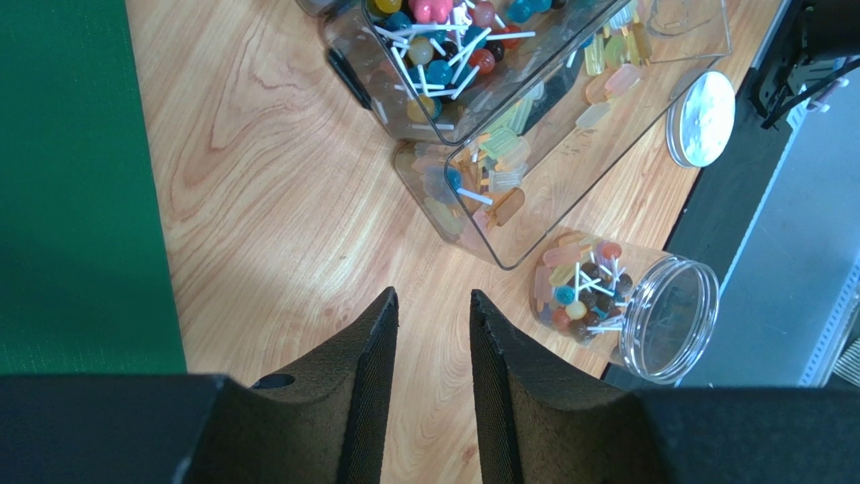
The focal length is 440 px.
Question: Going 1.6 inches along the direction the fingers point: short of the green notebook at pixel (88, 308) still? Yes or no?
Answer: no

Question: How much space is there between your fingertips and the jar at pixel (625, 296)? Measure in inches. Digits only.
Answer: 7

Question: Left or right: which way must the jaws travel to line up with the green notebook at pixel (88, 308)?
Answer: left

